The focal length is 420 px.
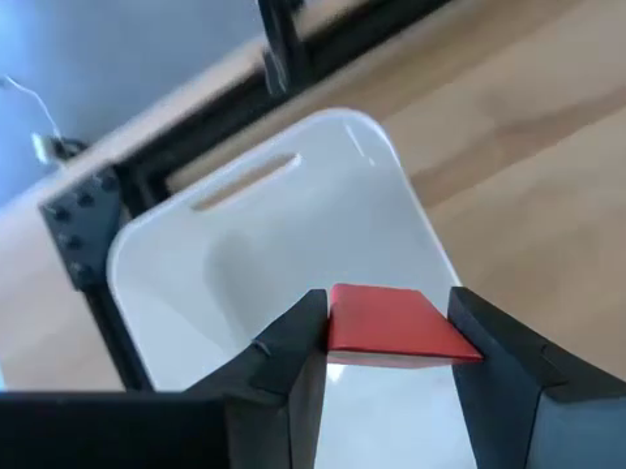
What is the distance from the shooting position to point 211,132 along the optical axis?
26.1 centimetres

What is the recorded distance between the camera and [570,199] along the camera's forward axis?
209mm

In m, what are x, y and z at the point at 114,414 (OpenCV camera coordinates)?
(-0.016, 0.015, 0.035)

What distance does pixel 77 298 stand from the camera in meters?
0.309

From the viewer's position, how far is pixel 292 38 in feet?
0.766

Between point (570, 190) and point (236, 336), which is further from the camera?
point (236, 336)

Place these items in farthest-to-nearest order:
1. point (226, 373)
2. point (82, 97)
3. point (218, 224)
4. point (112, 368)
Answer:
point (82, 97) → point (112, 368) → point (218, 224) → point (226, 373)

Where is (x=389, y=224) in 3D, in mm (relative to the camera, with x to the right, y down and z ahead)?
(44, -6, 241)

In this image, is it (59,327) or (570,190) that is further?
(59,327)

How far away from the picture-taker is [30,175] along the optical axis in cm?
151.6

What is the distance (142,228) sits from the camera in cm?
19.7

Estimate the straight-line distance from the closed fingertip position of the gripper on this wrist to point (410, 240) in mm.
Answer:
135

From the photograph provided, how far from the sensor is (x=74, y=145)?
145.6 centimetres

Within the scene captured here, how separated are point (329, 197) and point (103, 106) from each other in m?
1.398

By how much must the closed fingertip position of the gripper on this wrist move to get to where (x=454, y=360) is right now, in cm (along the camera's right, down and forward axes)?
(0.7, 0.4, -2.8)

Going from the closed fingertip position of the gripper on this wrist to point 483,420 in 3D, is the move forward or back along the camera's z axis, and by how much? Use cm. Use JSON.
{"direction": "back", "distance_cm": 3.1}

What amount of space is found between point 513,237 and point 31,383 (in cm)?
34.5

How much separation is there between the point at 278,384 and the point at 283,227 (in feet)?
0.658

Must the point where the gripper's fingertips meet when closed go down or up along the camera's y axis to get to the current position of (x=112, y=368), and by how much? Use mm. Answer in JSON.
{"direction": "down", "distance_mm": 72}

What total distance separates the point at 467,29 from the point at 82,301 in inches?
11.95

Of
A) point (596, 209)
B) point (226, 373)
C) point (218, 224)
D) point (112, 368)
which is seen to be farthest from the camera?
point (112, 368)

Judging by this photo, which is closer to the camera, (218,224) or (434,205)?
(434,205)

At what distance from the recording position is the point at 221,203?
0.225m

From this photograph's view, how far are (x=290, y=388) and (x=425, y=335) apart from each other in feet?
0.119

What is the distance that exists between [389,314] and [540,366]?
36mm

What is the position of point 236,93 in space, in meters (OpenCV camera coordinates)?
(-0.044, -0.083, 0.253)

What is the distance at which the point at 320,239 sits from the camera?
253 mm
